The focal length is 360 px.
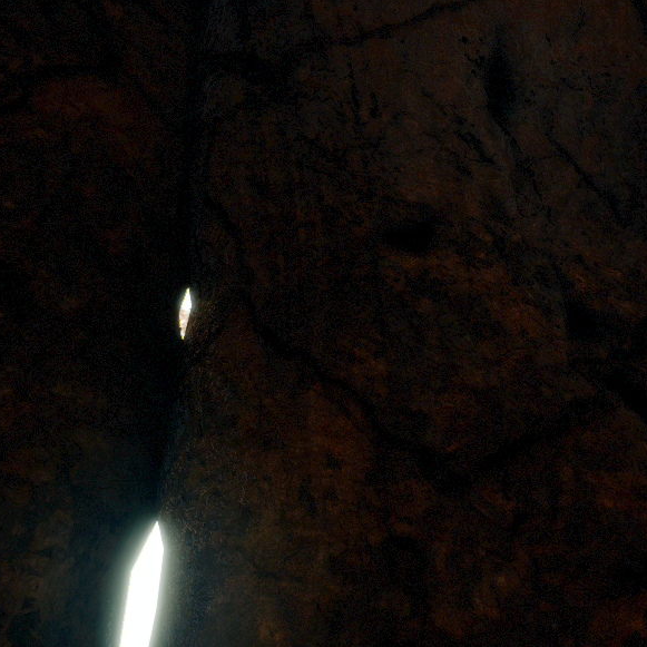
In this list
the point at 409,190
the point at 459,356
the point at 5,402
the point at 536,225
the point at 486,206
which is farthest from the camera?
the point at 536,225

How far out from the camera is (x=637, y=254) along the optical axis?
2124 millimetres

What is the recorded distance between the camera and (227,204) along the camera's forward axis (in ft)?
5.51

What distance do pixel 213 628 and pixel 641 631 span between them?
127 cm

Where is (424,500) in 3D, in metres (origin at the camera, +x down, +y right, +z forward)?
(0.57, 0.33, 1.13)

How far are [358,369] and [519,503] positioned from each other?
0.69 meters

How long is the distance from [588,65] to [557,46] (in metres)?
0.22

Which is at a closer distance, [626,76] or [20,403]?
[20,403]

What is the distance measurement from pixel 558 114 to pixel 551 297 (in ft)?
3.65

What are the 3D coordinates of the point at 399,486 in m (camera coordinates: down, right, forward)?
(0.54, 0.25, 1.15)

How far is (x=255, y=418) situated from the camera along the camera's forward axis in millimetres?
1282

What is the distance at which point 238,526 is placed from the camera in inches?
44.8

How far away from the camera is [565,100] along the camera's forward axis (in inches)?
80.9

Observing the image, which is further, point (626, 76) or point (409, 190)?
point (626, 76)

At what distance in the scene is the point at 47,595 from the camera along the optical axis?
1.03 m

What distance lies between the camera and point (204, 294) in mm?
1740

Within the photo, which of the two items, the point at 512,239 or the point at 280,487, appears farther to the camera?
the point at 512,239

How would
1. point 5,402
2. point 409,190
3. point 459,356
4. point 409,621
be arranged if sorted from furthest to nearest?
1. point 409,190
2. point 459,356
3. point 5,402
4. point 409,621

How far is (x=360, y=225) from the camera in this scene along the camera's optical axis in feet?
5.36

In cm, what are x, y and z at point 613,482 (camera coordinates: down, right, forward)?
(54, 97, 116)

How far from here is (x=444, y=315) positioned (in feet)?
4.96

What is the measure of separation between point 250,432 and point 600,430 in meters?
1.28

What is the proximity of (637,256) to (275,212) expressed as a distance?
2.16 metres
